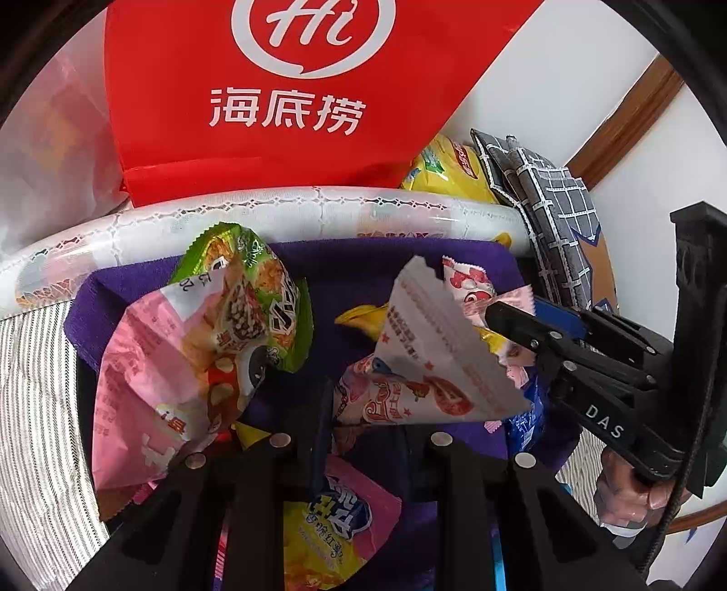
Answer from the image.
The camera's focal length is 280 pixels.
Q1. Measured from the camera, is point (498,206) farther than point (171,146)?
A: No B: Yes
A1. B: Yes

Q2. Measured from the camera, is point (331,106) farther than point (355,492)?
A: No B: Yes
A2. B: Yes

Q3. Measured from the camera, is point (223,377) farther than point (124,302)?
A: No B: Yes
A3. A: No

Q4. Point (336,352) — depth?
A: 17 cm B: 26 cm
A4. A: 17 cm

